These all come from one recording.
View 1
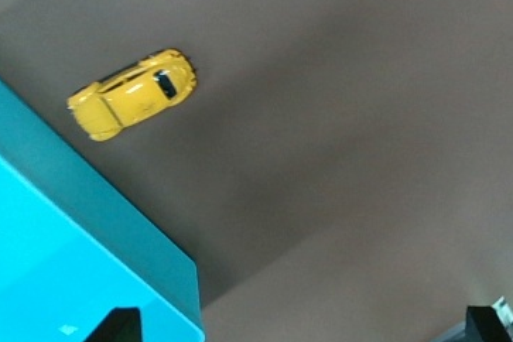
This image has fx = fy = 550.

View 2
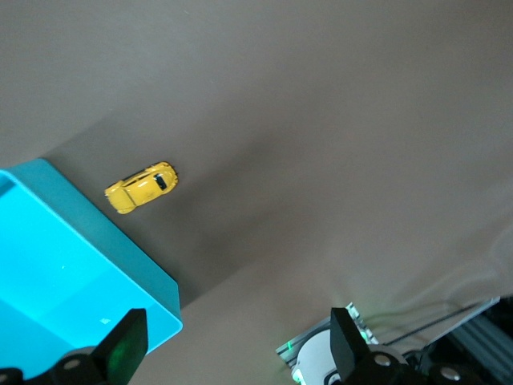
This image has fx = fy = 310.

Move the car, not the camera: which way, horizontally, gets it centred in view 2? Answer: right
